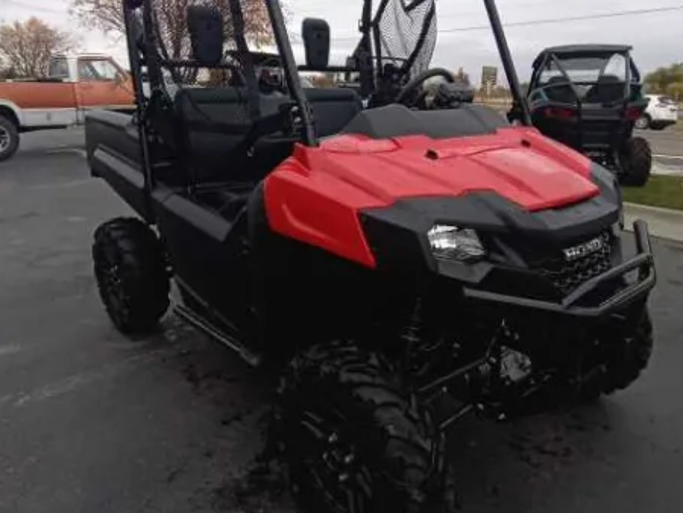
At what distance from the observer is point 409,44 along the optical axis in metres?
3.41

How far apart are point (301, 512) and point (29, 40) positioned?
213 feet

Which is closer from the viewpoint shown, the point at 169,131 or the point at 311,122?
the point at 311,122

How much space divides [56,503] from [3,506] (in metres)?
0.18

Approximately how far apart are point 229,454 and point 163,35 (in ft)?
6.45

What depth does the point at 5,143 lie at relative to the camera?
11177 millimetres

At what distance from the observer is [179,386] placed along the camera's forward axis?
3.06 meters

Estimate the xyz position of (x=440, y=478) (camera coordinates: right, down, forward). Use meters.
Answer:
(0.28, 0.63, 1.73)

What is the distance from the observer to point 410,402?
5.74 feet

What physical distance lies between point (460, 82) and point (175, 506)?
2.08 m

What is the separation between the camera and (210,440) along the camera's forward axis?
2607mm

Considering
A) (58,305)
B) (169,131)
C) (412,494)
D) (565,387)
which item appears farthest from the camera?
(58,305)

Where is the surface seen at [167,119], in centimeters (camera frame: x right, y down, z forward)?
(-88, -70, 298)

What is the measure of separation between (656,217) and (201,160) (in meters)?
5.34

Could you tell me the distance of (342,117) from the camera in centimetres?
302

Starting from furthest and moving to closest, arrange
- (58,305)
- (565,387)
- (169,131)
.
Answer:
1. (58,305)
2. (169,131)
3. (565,387)

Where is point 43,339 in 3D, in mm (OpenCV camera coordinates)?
(-1791, 489, 3598)

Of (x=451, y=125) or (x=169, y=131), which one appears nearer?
(x=451, y=125)

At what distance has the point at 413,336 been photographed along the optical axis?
6.06ft

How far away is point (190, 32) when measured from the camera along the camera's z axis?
2.30m

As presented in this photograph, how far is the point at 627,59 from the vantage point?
9303 millimetres

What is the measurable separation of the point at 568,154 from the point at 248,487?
179 cm

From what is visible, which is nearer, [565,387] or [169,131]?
[565,387]
